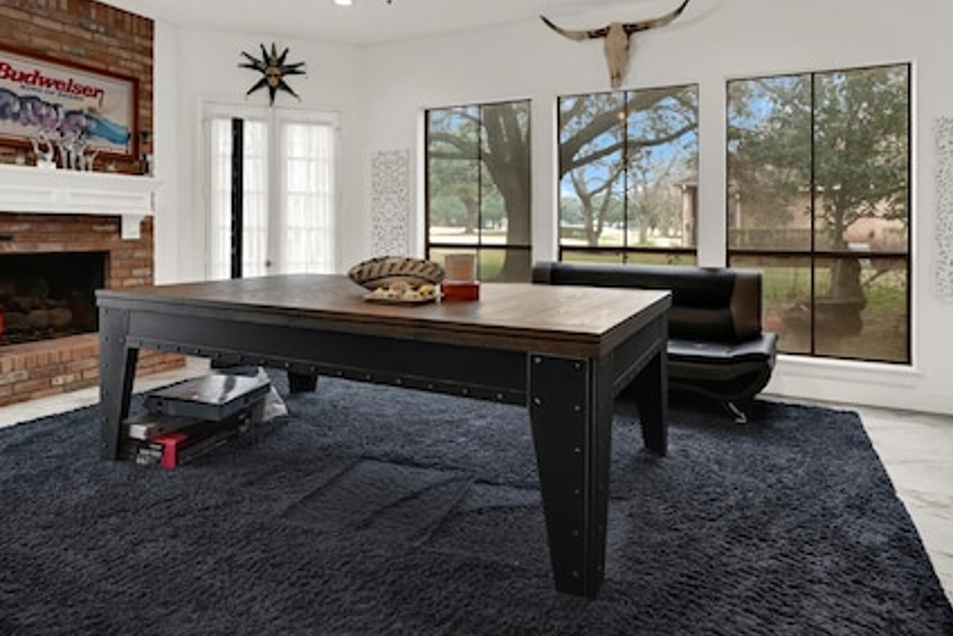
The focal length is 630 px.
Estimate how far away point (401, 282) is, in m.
2.524
